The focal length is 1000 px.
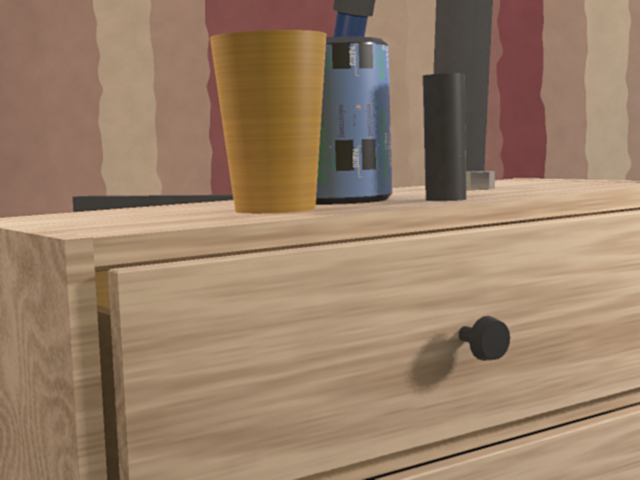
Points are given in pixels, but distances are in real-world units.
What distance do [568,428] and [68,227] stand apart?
36.9cm

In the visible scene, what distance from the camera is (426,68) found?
3.443m

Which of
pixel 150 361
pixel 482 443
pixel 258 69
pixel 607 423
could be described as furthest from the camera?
pixel 607 423

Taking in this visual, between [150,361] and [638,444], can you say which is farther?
[638,444]

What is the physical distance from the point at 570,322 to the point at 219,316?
10.78 inches

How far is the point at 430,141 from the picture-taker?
665 mm

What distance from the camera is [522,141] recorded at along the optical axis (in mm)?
3574

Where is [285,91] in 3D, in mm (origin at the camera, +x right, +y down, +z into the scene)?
(-21, -89, 599)

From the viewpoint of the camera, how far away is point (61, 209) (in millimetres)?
3133

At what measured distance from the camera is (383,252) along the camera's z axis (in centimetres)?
58.7

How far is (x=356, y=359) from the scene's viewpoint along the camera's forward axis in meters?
0.581

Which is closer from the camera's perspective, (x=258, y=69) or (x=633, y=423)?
(x=258, y=69)

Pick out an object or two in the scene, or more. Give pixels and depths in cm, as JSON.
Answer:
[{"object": "can", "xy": [355, 123], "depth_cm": 66.1}, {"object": "cylinder", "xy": [444, 137], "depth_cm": 66.0}]

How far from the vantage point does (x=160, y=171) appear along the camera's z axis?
321.1cm

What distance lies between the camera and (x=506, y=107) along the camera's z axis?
11.627ft

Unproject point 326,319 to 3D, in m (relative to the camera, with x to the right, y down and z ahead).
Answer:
(0.004, 0.045, 0.567)

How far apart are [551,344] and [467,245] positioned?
0.345 feet

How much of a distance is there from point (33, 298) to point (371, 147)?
0.248m
